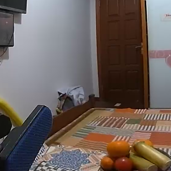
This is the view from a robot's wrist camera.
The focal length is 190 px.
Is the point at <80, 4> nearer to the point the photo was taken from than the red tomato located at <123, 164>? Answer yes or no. No.
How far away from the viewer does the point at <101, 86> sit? It's 326 centimetres away.
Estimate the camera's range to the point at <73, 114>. 146 centimetres.
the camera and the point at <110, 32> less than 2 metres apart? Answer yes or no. No.
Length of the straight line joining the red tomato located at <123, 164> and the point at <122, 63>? I get 267 centimetres.
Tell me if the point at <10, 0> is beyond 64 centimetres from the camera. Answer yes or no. Yes.
